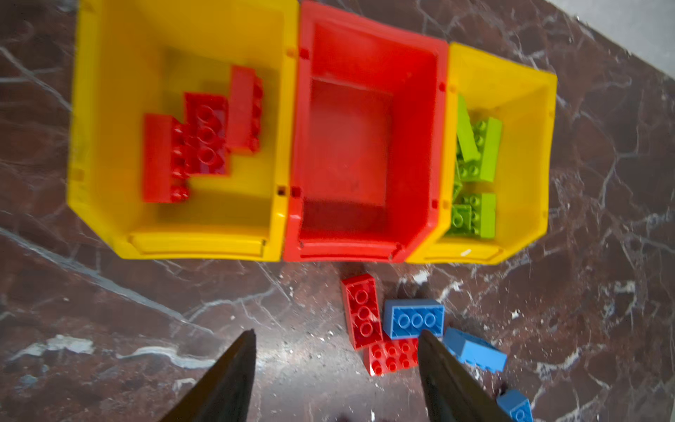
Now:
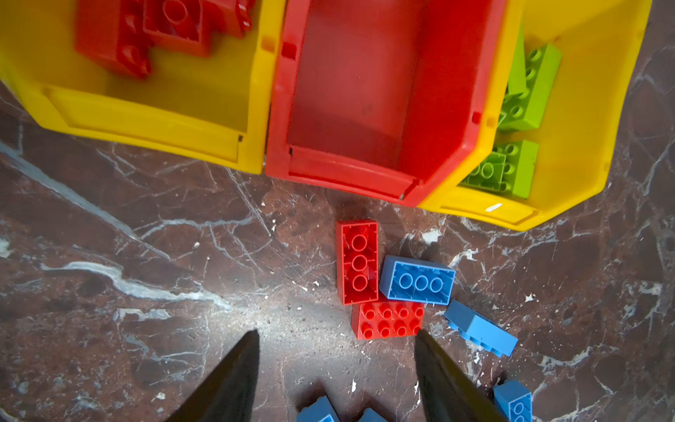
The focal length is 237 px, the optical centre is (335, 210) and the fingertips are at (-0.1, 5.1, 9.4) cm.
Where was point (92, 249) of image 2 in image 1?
[154, 336]
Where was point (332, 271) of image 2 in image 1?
[342, 320]
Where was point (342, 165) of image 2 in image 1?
[340, 245]
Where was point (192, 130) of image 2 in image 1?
[229, 243]
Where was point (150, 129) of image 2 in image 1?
[199, 247]
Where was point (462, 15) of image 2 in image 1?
[416, 124]
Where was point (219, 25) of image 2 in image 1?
[236, 152]
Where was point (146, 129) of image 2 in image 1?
[196, 248]
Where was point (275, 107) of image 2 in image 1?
[289, 226]
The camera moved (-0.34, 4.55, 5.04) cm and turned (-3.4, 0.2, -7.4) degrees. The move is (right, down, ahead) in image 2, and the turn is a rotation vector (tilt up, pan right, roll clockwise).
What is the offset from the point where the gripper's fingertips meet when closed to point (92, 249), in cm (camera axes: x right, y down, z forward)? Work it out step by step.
Match in image 1: (154, 336)
Lens distortion: small
Corrected for the turn = (154, 336) rotated by (3.4, -0.2, 7.4) degrees = (144, 295)
Shift in x = 144 − 92 = 52 px
Pixels from centre = 144 − 335 = -191 px
Depth = (focal length × move right − pixels from centre × move ahead) ÷ shift = (237 × (-0.34) − (-191) × 5.04) ÷ 52 = (-80.58 − (-962.64)) ÷ 52 = 882.06 ÷ 52 = 17.0 cm
Right of the camera ≈ -17.5 cm
Down from the camera ≈ 2.6 cm
From the fingertips = (right, down, depth) − fingertips = (-17.5, 2.6, 17.0) − (-0.1, 5.1, 9.4) = (-17.4, -2.5, 7.6) cm
Is that point where the fingertips would close? no
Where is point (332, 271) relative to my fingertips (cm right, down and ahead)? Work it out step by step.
Match in image 1: (342, 320)
Lens distortion: small, but non-square pixels can throw off triangulation
Depth ≈ 21.5 cm
Right of the camera ≈ -0.3 cm
Down from the camera ≈ 5.2 cm
From the fingertips = (right, down, depth) − fingertips = (-0.3, 5.2, 21.5) − (-0.1, 5.1, 9.4) = (-0.2, 0.1, 12.1) cm
Is that point where the fingertips would close? no
